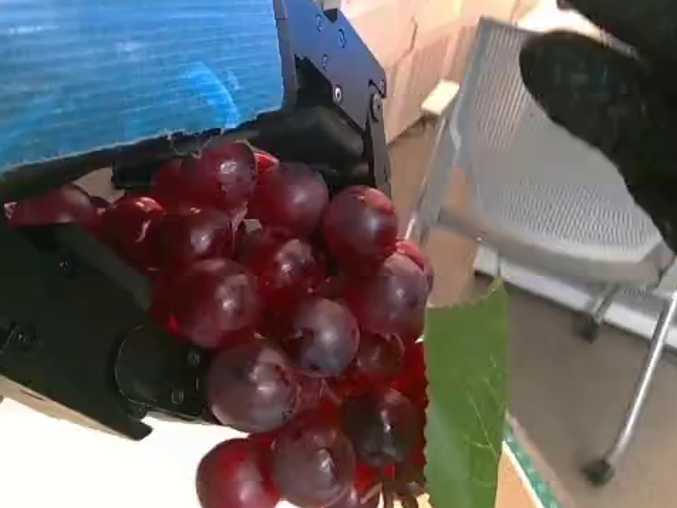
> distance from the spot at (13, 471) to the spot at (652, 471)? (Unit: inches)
59 inches
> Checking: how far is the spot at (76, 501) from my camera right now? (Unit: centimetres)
25 centimetres
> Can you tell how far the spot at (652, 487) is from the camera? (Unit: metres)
1.33 metres
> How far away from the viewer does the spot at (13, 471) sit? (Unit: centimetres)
23 centimetres
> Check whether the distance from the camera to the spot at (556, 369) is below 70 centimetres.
nope
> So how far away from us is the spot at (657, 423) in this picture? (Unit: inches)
59 inches
